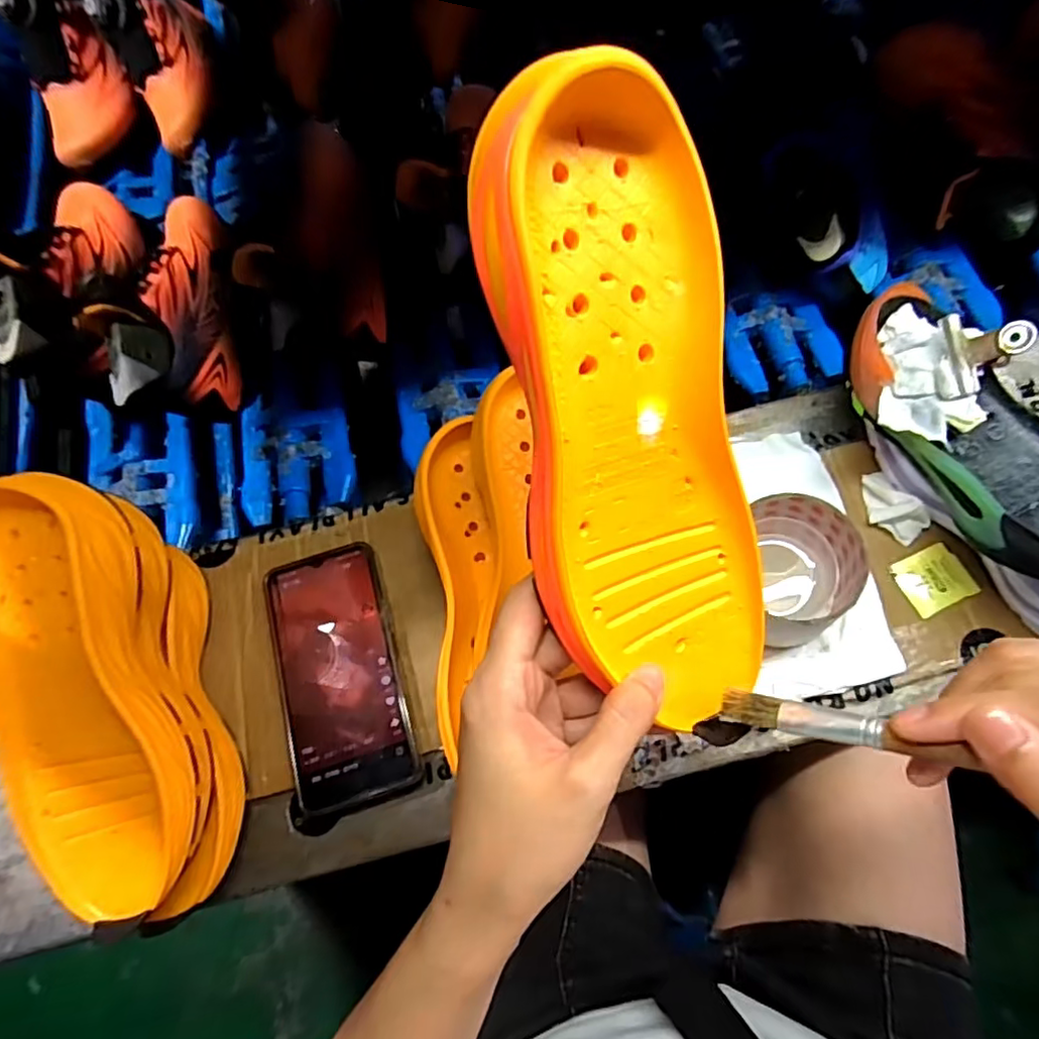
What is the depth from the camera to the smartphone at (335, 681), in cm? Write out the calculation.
Edges: (309, 557), (365, 806)
True size across the view ≈ 16.7 cm
Size in pixels = √((365 − 309)² + (806 − 557)²) = 255 px
Focal length ≈ 600 px
Depth = focal length × true size / size in pixels = 600 × 16.7 / 255 = 39.3 cm
